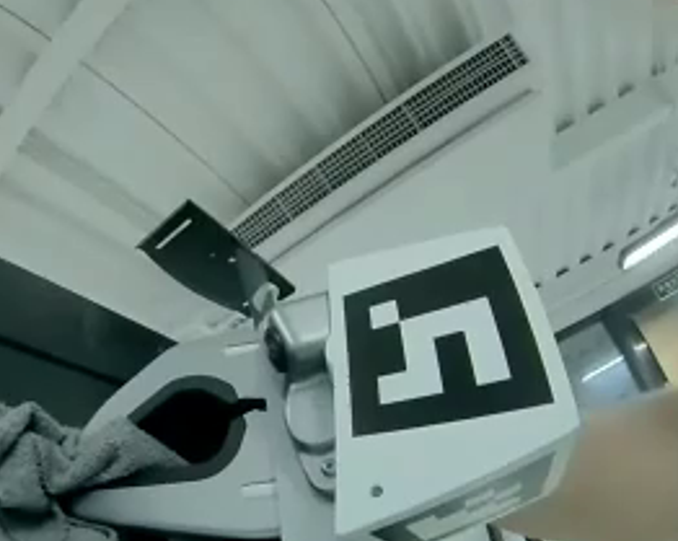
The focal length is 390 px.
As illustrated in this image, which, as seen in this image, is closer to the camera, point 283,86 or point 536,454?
point 536,454

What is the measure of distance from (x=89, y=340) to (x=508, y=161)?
1907 mm

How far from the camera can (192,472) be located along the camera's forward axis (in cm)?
12.9

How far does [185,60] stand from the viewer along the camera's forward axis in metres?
1.327

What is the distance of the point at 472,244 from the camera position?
13.6 centimetres

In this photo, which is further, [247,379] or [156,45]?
[156,45]

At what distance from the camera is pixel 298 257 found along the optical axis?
1835 mm

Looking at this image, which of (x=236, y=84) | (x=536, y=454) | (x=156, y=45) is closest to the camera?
(x=536, y=454)

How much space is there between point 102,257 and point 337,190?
1.180 meters

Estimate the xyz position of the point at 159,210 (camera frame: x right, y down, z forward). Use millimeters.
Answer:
(-801, -311, 1726)

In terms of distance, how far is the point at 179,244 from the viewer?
53.9 centimetres

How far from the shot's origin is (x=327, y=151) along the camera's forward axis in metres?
1.594

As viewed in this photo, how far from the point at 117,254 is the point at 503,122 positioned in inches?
71.26

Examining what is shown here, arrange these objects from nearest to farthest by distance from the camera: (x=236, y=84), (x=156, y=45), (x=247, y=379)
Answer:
(x=247, y=379) < (x=156, y=45) < (x=236, y=84)

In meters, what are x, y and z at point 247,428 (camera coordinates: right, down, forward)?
(-0.033, 0.060, 0.141)

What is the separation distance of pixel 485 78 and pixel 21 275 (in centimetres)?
164.0

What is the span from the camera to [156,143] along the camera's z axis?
1498 mm

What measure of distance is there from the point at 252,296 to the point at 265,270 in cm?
8.9

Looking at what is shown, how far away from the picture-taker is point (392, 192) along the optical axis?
1.746 meters

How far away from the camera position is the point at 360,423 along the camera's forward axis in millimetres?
107

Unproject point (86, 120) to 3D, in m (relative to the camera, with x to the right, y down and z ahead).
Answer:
(-0.876, -0.628, 1.286)

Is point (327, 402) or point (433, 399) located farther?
point (327, 402)

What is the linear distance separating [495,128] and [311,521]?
1.807 metres
